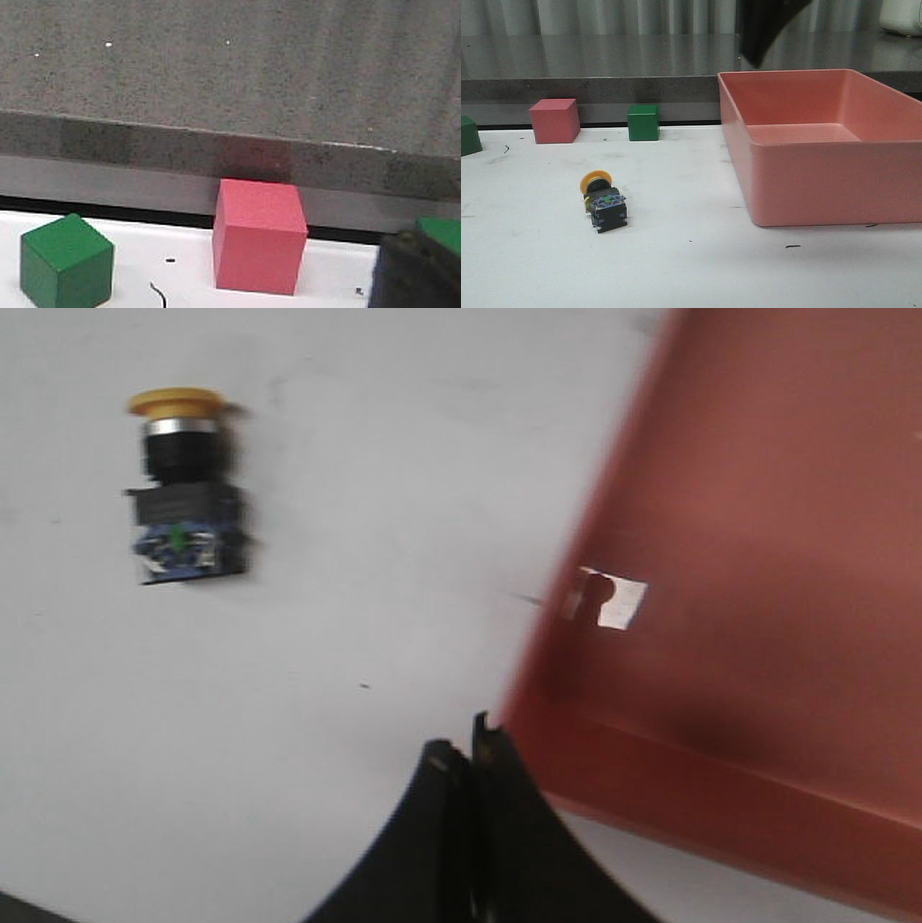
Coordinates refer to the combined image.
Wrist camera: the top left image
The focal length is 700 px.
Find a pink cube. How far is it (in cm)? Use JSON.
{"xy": [260, 234], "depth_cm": 50.2}
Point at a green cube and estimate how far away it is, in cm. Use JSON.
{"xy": [66, 270], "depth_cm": 46.4}
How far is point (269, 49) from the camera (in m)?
0.708
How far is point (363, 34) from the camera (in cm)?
77.1
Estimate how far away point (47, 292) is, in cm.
47.6
